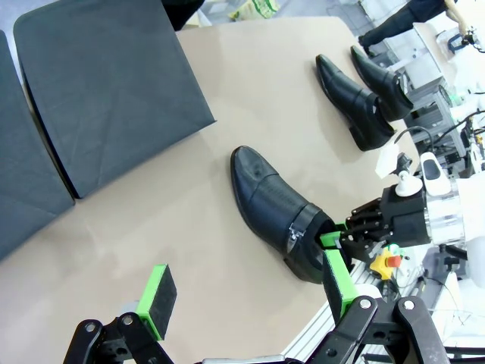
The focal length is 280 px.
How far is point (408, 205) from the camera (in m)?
0.317
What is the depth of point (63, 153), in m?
0.262
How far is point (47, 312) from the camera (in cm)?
26.6
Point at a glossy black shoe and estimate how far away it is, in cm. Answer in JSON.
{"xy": [275, 211], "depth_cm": 41.2}
